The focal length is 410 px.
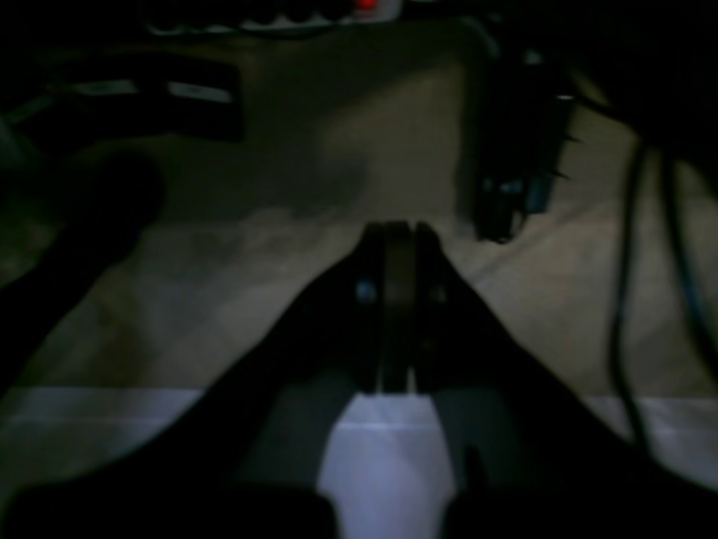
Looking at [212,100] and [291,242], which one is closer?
[212,100]

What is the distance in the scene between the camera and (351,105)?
566 mm

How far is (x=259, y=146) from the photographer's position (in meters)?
0.625

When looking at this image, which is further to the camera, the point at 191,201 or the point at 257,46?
the point at 191,201

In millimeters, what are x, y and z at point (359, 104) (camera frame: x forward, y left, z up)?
(564, -2, 227)

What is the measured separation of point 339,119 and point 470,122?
183 millimetres

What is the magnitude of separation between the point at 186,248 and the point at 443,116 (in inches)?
20.15

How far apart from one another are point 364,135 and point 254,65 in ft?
0.559

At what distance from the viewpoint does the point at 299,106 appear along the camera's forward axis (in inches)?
22.80

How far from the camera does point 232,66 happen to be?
1.835 feet

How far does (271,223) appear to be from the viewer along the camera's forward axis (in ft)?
2.320

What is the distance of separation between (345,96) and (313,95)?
0.149 feet

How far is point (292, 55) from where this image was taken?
540 mm

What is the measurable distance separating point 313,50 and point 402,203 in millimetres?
247

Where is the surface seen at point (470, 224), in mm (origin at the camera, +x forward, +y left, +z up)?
(646, -180, 73)

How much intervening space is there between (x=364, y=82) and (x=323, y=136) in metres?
0.098

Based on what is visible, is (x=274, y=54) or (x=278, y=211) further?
(x=278, y=211)

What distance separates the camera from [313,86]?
55.9cm

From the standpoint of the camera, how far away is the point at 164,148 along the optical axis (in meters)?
0.653

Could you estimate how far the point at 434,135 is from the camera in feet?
1.875

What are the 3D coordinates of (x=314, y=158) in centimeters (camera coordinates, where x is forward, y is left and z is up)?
(62.3, 6.6, 16.8)
